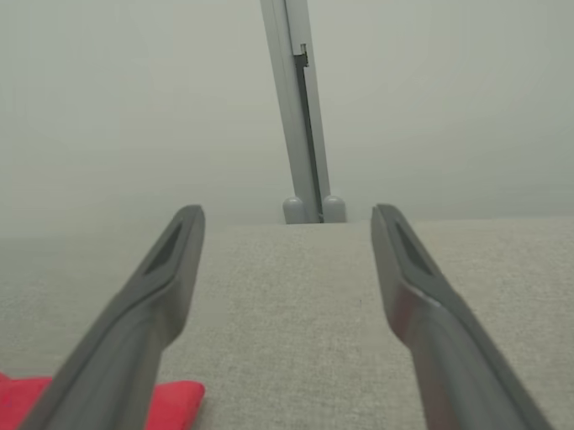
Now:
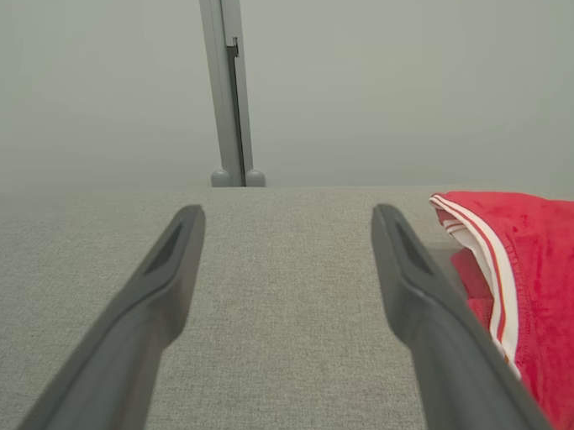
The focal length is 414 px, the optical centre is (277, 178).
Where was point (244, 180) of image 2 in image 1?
[320, 210]
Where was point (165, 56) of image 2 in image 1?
[227, 74]
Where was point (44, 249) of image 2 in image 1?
[72, 316]
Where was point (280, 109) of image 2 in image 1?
[359, 124]
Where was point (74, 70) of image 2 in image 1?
[135, 97]
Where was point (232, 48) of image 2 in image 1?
[300, 57]
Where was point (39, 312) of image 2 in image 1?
hidden
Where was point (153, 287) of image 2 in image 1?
on the gripper
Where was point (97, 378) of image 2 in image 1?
on the gripper
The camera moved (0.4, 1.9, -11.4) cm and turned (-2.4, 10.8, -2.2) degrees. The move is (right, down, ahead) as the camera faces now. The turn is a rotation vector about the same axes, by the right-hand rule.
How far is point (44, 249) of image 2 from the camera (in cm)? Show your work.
Match in image 1: (72, 316)
Lens distortion: small
Without the rotation = (72, 316) rotated by (2.4, -10.8, 2.2) degrees = (-38, 302)
Parallax in x = -38 - 44 = -82 px
Pixels from centre = -38 - 277 = -315 px
Depth = (focal length * move right - pixels from centre * move ahead) / parallax = (414 * 0.4 - (-315) * (-11.4)) / (-82) = (165.6 - 3591) / (-82) = -3425.4 / (-82) = 41.8 cm
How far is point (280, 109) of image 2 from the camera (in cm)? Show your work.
Match in image 1: (359, 124)
Lens distortion: small
Without the rotation = (359, 124) rotated by (2.4, -10.8, 2.2) degrees = (282, 109)
Parallax in x = 282 - 280 = 2 px, too small to triangulate
Depth ≈ 80.0 cm
